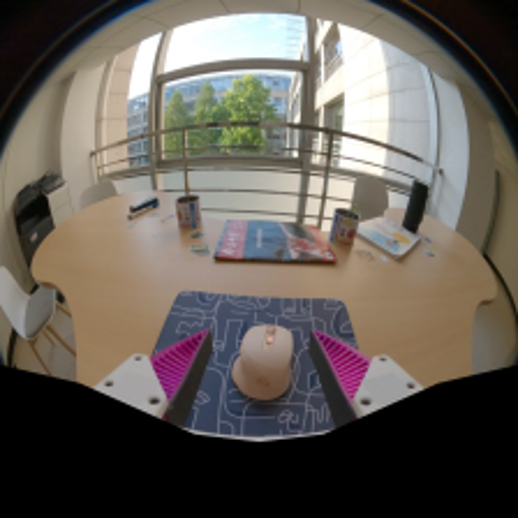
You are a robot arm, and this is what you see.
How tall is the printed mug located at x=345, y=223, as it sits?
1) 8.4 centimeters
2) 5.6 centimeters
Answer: 1
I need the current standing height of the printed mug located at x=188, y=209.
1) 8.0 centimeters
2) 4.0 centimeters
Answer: 1
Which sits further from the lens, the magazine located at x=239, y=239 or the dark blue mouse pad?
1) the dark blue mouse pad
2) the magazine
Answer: 2
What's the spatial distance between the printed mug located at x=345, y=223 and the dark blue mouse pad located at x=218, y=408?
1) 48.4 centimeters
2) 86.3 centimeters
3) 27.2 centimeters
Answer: 1
